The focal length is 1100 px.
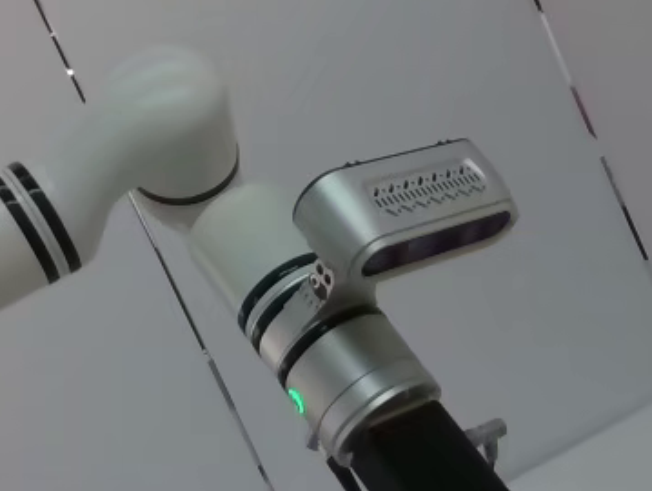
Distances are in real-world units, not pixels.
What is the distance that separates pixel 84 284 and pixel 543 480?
1.372 feet

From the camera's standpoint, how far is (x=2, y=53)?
0.91 m

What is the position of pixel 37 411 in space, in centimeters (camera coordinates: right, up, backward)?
(-23.1, -13.4, -89.9)

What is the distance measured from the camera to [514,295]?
980 mm

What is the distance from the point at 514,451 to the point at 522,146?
0.28 meters

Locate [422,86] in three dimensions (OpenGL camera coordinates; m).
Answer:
(0.084, 0.139, -0.969)

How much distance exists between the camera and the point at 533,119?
989 millimetres

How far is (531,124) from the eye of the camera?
98.8 centimetres

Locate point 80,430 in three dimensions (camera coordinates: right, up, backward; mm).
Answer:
(-198, -150, -905)

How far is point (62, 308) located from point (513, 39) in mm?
452

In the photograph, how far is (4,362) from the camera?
2.941 ft

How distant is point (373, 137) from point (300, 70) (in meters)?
0.08

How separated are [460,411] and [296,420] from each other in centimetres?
14.7

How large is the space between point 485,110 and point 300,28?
0.18 metres

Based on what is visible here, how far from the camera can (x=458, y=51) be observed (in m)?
0.98

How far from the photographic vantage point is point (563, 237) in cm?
99.1

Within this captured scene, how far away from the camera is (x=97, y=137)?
0.51 meters

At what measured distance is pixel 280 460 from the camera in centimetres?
93.6
